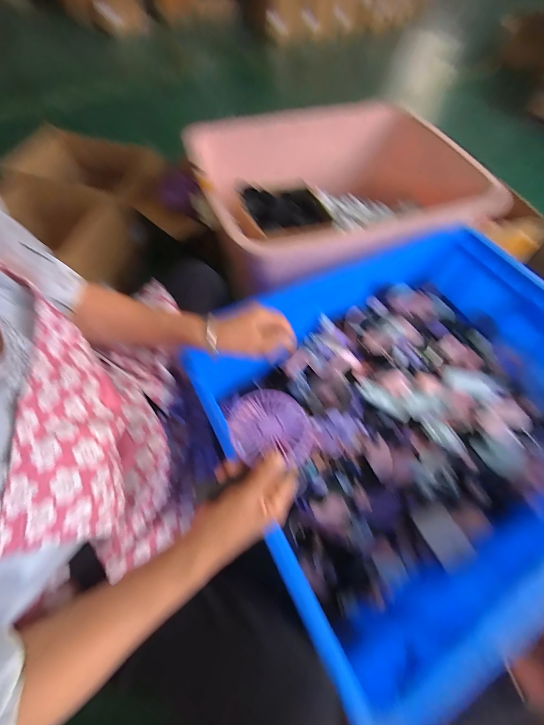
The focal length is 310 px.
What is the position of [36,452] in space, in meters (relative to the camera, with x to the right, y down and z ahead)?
(-0.164, 0.063, 0.216)

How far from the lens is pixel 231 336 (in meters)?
0.392

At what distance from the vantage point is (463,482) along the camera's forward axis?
574mm

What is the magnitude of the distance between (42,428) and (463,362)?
0.729 meters

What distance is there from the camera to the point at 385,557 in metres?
0.573

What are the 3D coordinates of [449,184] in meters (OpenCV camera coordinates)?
(0.456, -0.456, 0.799)

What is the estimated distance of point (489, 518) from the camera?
538mm

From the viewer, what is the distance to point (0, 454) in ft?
0.639

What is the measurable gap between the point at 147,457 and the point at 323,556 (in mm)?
407

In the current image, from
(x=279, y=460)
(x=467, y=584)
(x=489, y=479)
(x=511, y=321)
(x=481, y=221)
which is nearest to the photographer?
(x=279, y=460)

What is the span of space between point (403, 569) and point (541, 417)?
0.411 metres

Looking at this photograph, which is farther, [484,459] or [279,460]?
[484,459]

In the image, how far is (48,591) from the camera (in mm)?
292

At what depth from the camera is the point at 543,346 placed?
655 millimetres

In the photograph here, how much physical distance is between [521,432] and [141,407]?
0.690 meters

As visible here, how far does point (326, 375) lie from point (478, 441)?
31.4 cm

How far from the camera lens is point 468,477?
1.877ft

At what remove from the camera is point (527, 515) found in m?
0.530

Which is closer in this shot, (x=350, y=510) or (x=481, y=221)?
(x=350, y=510)

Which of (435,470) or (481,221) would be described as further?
(481,221)

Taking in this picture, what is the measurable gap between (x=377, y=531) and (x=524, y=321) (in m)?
0.539

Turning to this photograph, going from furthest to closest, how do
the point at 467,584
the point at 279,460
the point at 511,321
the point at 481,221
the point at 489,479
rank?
the point at 481,221, the point at 511,321, the point at 489,479, the point at 467,584, the point at 279,460

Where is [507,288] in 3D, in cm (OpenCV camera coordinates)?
(50.5, -15.8, 66.7)
